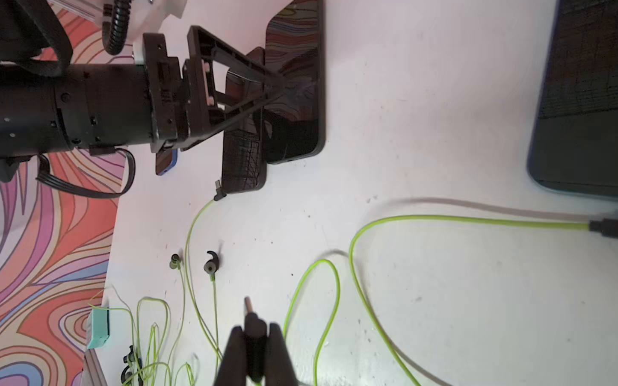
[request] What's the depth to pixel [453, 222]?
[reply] Somewhere near 18.3 cm.
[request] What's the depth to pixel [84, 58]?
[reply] Somewhere near 57.9 cm.
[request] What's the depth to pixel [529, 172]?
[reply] Somewhere near 15.9 cm.
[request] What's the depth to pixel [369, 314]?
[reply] Somewhere near 20.7 cm.
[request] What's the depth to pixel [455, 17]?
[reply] Somewhere near 19.3 cm.
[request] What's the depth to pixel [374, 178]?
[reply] Somewhere near 21.6 cm.
